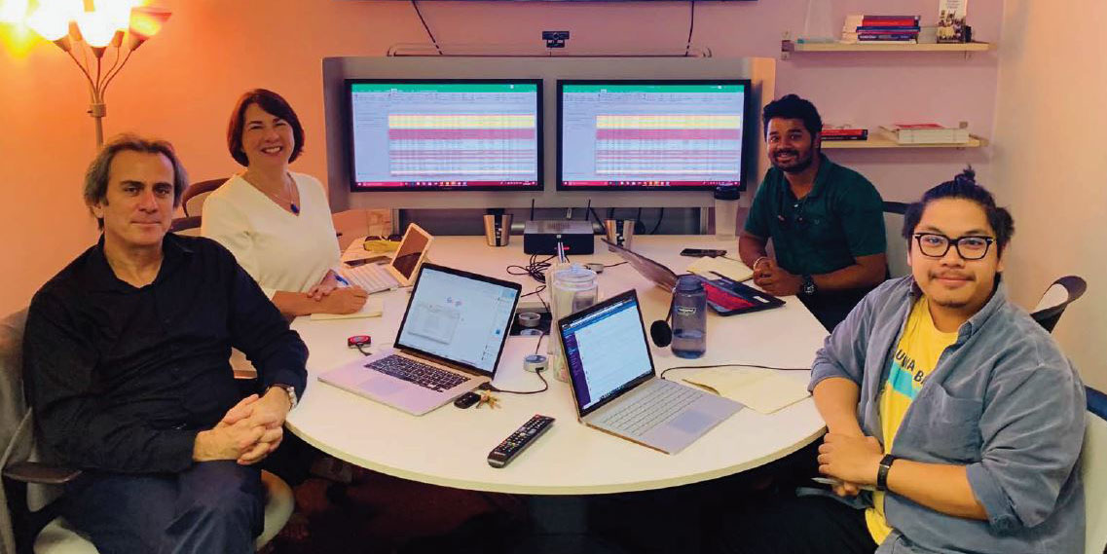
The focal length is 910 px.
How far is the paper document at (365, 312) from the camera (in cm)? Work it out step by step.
Edges: (310, 315), (383, 308)
True size ≈ 20.3 cm
Apparent size = √((383 - 310)² + (315 - 308)²) = 73 px
Distance = focal length · true size / apparent size = 910 · 20.3 / 73 = 253.1 cm
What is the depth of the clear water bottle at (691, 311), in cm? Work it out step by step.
Edges: (688, 273), (688, 359)
True size ≈ 20.8 cm
Apparent size = 359 - 273 = 86 px
Distance = focal length · true size / apparent size = 910 · 20.8 / 86 = 220.1 cm
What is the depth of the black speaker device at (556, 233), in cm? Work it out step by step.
Edges: (522, 237), (594, 236)
True size ≈ 25.6 cm
Apparent size = √((594 - 522)² + (237 - 236)²) = 72 px
Distance = focal length · true size / apparent size = 910 · 25.6 / 72 = 323.6 cm
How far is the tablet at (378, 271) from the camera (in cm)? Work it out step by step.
Edges: (351, 285), (428, 233)
True size ≈ 29.3 cm
Apparent size = √((428 - 351)² + (285 - 233)²) = 93 px
Distance = focal length · true size / apparent size = 910 · 29.3 / 93 = 286.7 cm
